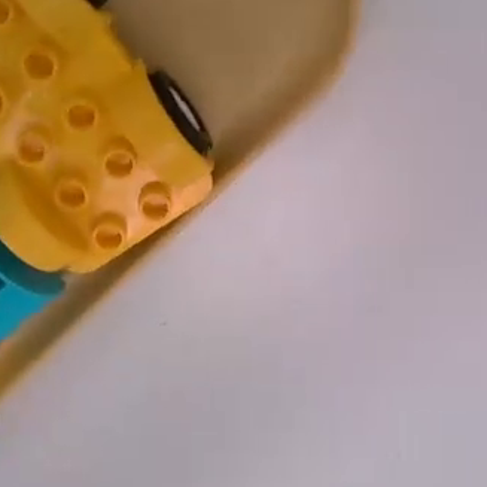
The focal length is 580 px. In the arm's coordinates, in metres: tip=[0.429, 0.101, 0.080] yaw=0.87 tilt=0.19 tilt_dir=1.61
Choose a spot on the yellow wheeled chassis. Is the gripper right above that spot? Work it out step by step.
Yellow wheeled chassis: pixel (21, 87)
Spot straight below the gripper: (228, 188)
Gap right in the picture ≈ -0.053 m
Gap up in the picture ≈ 0.039 m
Picture right, in the arm's axes = (cos(yaw), sin(yaw)) = (cos(0.87), sin(0.87)) = (0.645, 0.764)
Picture up, in the arm's axes = (-sin(yaw), cos(yaw)) = (-0.764, 0.645)
Move = gap right · picture right + gap up · picture up = -0.053 · (0.645, 0.764) + 0.039 · (-0.764, 0.645) = (-0.064, -0.015) m
New position = tip + move = (0.429, 0.101) + (-0.064, -0.015) = (0.365, 0.086) m
Distance to move = √((-0.064)² + (-0.015)²) = 0.066 m
Lined up (within 0.02 m)? 0.066 ≥ 0.02, so no
